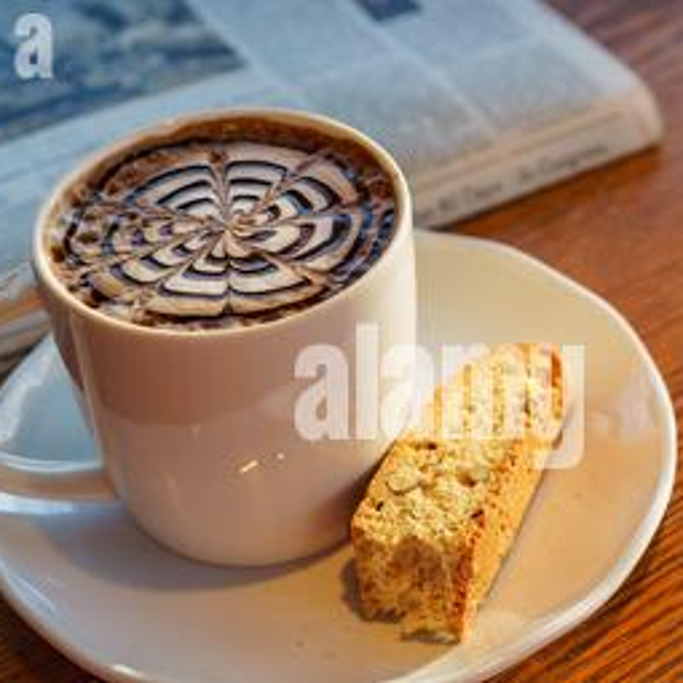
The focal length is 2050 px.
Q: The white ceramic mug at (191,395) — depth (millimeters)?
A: 442
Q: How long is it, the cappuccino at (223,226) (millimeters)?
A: 78
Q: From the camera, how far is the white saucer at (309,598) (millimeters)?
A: 473
